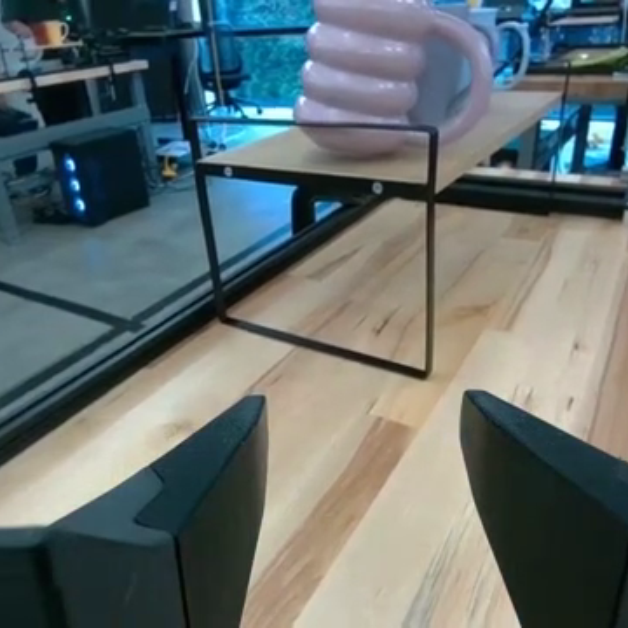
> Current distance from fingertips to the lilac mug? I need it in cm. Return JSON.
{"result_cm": 34.7}
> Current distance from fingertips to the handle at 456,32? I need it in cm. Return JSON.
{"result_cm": 34.2}
